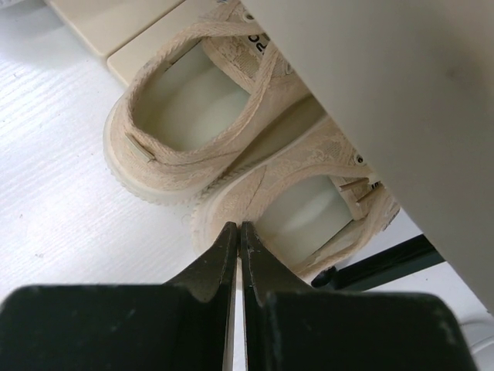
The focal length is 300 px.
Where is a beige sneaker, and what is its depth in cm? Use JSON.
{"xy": [314, 196], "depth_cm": 19.6}
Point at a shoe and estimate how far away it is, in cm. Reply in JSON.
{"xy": [218, 83], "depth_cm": 19.0}
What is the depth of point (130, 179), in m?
0.17
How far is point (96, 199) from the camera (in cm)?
23.3
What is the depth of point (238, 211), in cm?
15.9
